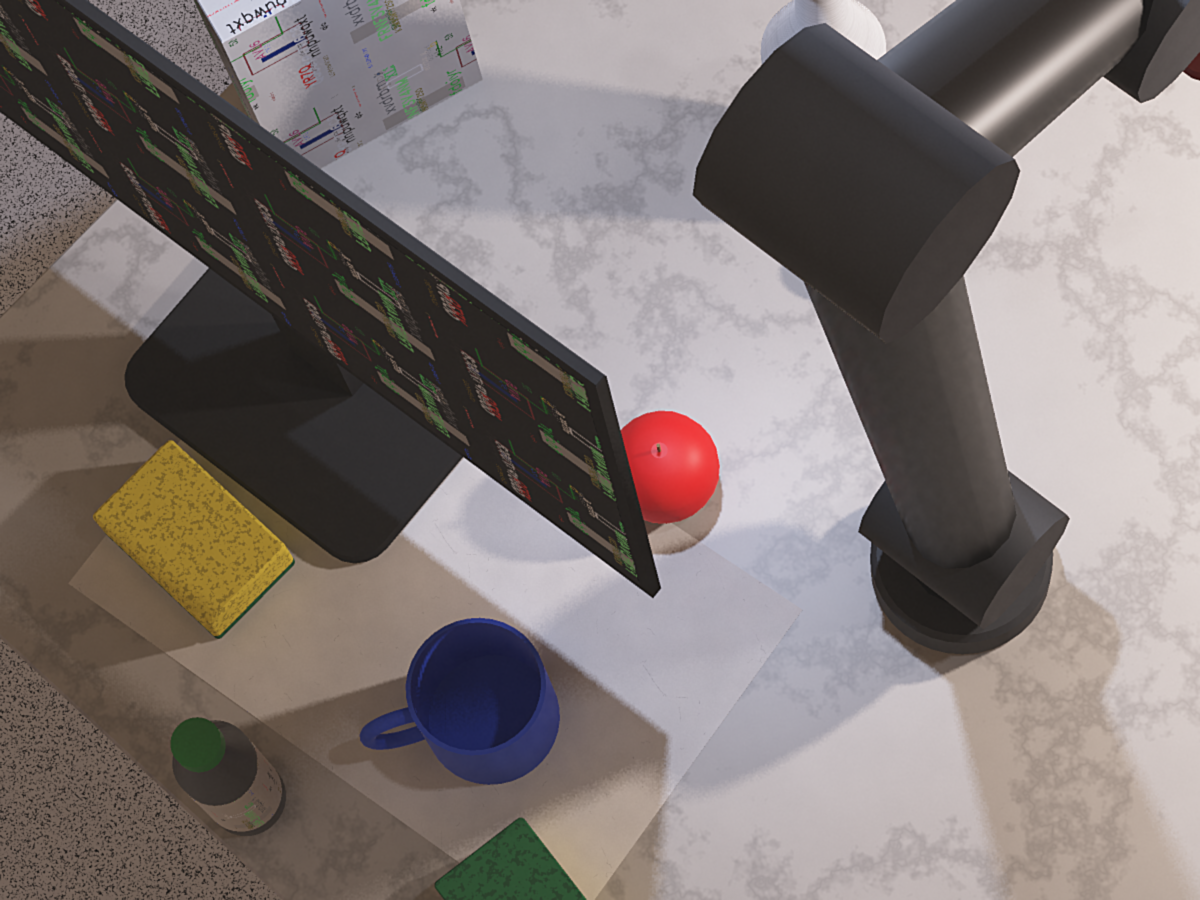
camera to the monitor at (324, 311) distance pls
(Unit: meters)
1.75 metres, roughly.
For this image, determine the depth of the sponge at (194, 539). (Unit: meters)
Around 1.93 metres.
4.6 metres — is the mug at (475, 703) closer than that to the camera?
yes
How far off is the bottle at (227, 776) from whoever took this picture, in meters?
1.79 metres.
